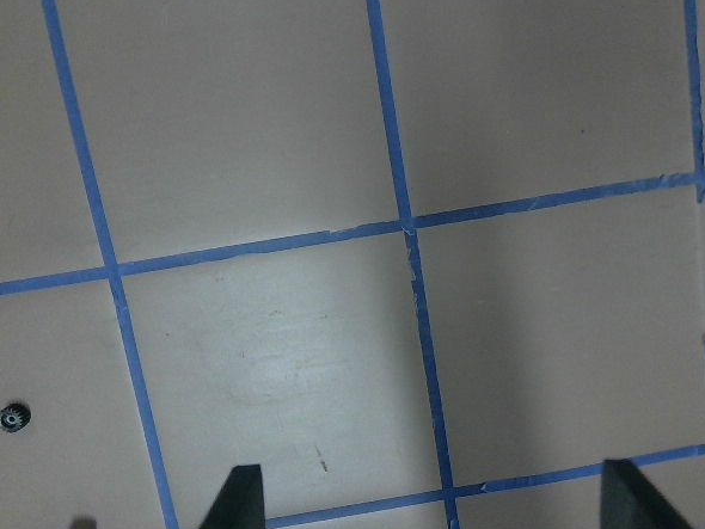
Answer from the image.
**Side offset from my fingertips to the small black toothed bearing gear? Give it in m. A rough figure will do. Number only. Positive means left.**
0.32

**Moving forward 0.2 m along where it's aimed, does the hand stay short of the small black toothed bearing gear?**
yep

